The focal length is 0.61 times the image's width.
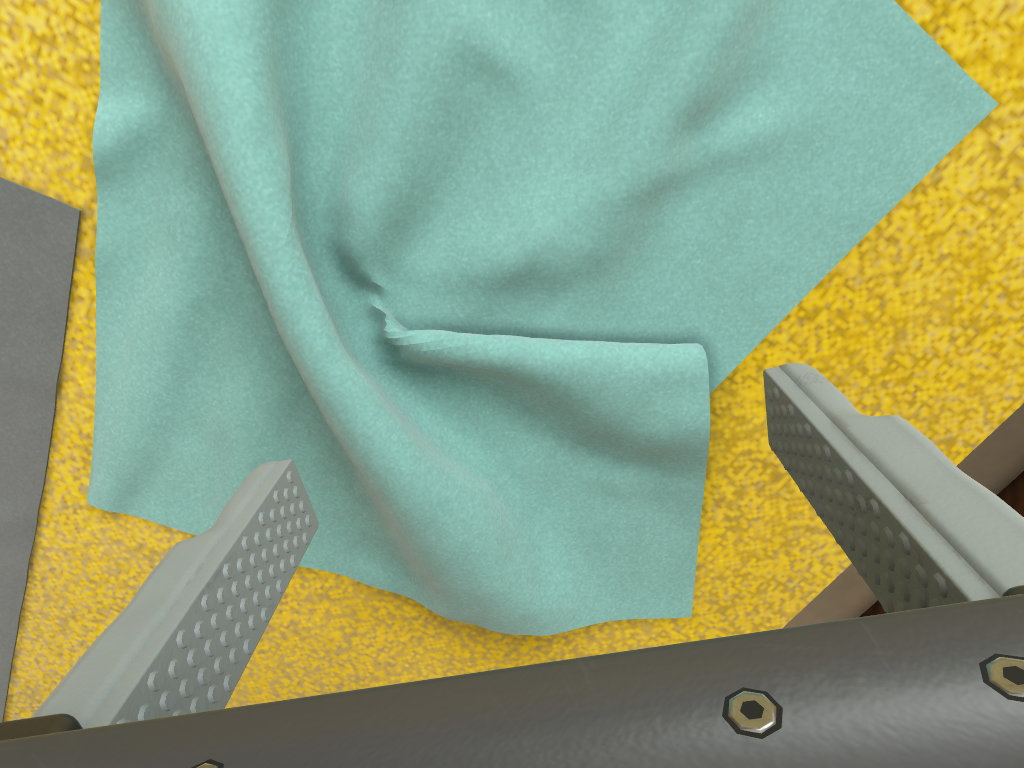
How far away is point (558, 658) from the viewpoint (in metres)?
0.414

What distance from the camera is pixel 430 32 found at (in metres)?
0.259

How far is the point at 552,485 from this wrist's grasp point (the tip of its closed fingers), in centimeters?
21.5

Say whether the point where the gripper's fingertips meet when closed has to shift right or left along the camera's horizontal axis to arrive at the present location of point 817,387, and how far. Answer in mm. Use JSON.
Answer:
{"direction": "right", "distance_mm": 57}

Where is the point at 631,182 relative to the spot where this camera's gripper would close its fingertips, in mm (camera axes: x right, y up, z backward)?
(49, 104, -128)

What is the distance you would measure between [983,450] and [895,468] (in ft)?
4.394

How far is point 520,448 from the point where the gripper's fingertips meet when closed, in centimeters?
20.2

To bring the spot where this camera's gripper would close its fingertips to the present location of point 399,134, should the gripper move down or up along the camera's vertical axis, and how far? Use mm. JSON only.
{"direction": "up", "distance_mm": 124}

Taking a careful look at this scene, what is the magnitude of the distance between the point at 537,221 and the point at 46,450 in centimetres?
30.6

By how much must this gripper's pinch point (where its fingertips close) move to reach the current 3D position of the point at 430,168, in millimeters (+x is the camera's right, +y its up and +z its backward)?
(-40, 114, -138)

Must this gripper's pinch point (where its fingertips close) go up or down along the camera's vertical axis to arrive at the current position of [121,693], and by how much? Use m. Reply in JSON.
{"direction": "down", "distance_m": 0.029}

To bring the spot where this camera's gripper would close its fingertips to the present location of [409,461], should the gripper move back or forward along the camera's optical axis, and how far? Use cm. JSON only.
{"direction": "forward", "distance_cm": 15.9}

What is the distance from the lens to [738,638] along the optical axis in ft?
0.199

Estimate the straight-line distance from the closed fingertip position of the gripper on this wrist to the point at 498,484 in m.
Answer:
0.210

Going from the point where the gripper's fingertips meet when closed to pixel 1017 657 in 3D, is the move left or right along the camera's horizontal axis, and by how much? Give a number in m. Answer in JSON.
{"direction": "right", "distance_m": 0.038}

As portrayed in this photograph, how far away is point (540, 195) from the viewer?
0.295 metres

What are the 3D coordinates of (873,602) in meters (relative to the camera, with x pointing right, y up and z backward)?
(0.742, -0.449, -1.311)

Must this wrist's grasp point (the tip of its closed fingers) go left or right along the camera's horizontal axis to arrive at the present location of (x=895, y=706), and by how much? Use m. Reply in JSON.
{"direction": "right", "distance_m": 0.027}

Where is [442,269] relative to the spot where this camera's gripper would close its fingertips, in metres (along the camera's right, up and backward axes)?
(-0.038, 0.072, -0.161)

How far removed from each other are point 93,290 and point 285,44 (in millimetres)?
163
